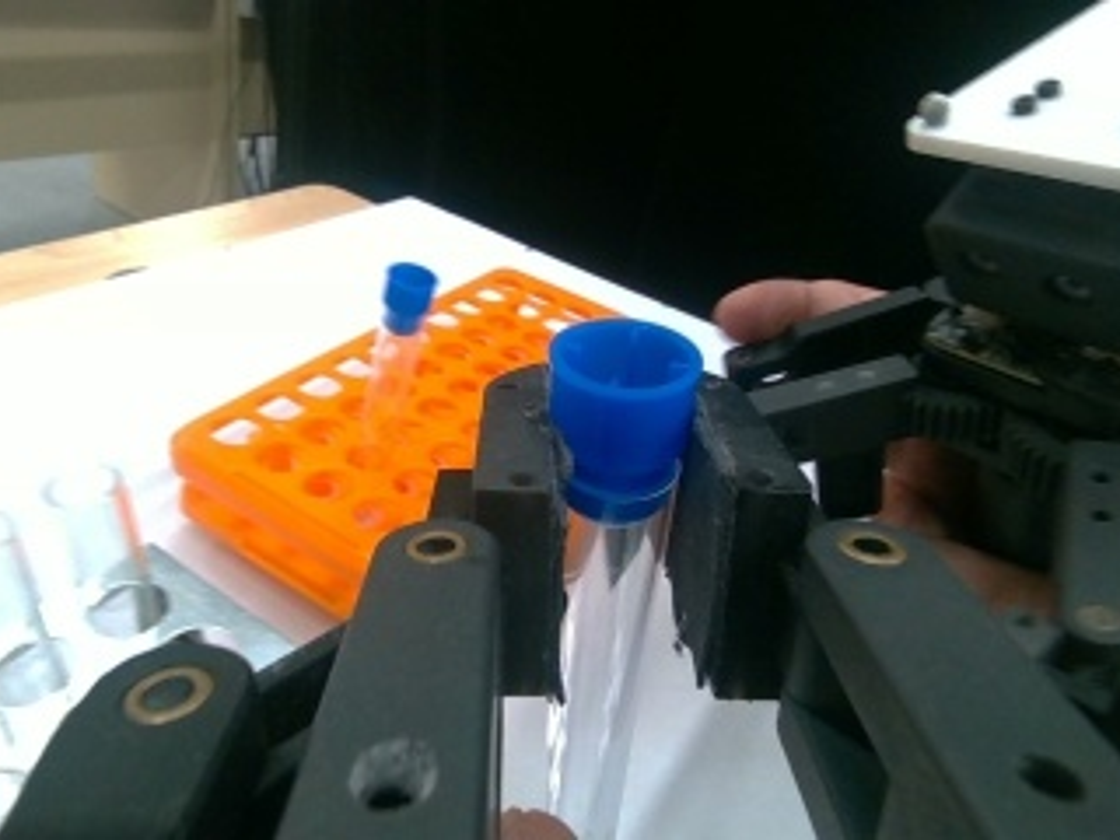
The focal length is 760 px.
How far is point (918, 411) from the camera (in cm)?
18.3
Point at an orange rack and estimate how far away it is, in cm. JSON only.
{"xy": [302, 484], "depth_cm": 26.6}
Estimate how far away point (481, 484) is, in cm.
8.2
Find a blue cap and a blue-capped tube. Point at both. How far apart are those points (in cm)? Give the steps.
Blue cap: pixel (624, 362), depth ≈ 11.1 cm
Blue-capped tube: pixel (407, 278), depth ≈ 23.8 cm
Gap in the image plane ≈ 6.3 cm
Depth gap = 23.8 - 11.1 = 12.7 cm
Total distance = √(gap in the image plane² + depth gap²) = √(6.3² + 12.7²) = 14.2 cm
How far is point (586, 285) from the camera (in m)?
0.560
